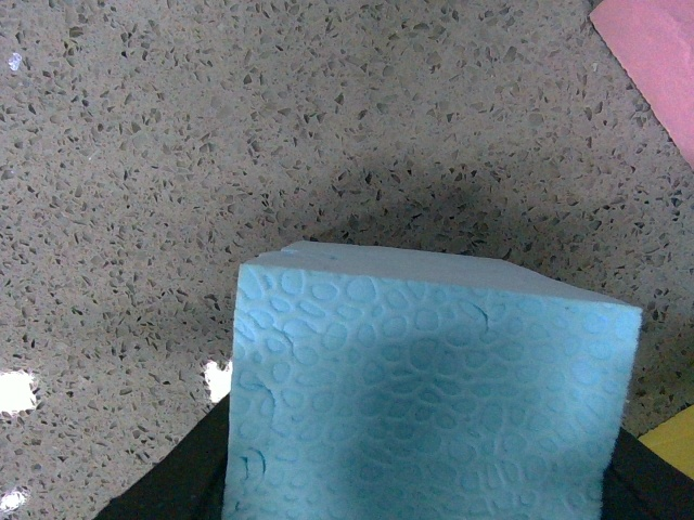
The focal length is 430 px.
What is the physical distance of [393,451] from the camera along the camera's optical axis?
63 millimetres

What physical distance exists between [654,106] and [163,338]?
146 millimetres

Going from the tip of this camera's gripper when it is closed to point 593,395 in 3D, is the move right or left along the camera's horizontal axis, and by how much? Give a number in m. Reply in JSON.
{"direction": "right", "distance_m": 0.029}

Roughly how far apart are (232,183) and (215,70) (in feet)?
0.099

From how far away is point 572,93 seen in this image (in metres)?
0.112

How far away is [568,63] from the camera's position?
0.365ft

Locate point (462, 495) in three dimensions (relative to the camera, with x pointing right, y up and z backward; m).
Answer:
(0.017, -0.034, -0.063)

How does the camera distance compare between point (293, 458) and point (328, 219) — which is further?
point (328, 219)

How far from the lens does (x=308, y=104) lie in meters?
0.114

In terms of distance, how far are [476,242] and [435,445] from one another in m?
0.068

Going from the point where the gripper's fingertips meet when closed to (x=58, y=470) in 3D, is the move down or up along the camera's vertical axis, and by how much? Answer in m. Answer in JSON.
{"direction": "down", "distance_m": 0.039}

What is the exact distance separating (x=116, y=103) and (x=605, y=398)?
0.131 metres

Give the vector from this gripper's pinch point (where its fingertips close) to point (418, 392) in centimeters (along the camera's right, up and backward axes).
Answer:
(0.2, 0.4, 3.8)

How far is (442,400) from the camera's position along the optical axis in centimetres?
6.2

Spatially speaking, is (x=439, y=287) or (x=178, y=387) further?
(x=178, y=387)

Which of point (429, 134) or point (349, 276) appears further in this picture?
point (429, 134)

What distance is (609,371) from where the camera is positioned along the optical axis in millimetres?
63

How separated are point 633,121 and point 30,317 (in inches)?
6.89

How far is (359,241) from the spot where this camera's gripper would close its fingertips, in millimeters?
34

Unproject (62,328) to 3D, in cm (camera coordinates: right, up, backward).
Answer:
(-8.2, -1.8, -12.3)

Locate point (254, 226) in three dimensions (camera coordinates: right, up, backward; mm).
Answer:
(-25, 11, -118)

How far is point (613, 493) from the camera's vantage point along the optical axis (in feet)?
0.214

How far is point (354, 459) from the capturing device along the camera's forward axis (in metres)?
0.063

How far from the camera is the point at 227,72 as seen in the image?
0.375 ft

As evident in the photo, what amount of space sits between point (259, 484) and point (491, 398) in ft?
0.120
